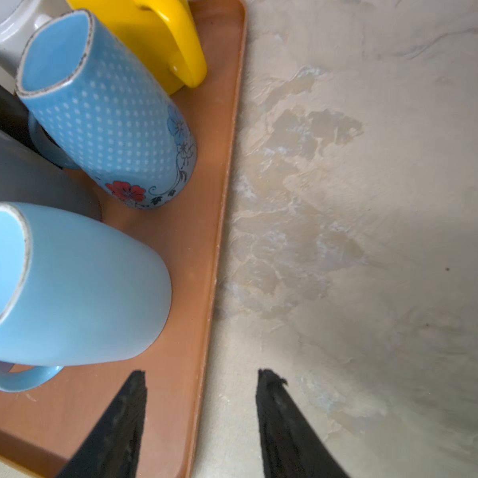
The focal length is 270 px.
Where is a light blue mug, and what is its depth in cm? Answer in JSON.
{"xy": [50, 292], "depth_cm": 11.6}
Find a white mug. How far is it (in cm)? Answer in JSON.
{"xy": [5, 20], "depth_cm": 21.7}
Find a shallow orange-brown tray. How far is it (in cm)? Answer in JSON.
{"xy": [32, 427], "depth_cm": 19.9}
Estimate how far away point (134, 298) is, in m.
0.15
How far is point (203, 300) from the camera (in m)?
0.18
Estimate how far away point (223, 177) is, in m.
0.21
